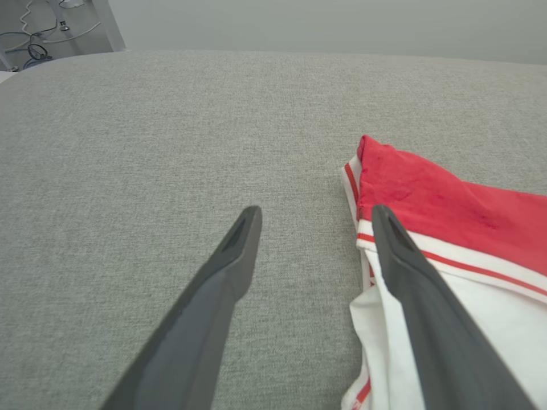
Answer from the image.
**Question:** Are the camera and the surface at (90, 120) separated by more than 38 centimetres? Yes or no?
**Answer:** no

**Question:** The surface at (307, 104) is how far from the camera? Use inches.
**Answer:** Its depth is about 10.0 inches.

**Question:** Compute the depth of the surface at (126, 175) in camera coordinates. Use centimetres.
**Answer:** I'd estimate 20.9 centimetres.

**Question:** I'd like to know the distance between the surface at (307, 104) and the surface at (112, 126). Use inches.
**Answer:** They're about 6.6 inches apart.

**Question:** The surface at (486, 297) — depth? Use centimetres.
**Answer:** Looks like 14.4 centimetres.

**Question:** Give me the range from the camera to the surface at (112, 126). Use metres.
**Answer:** I'd say 0.244 metres.

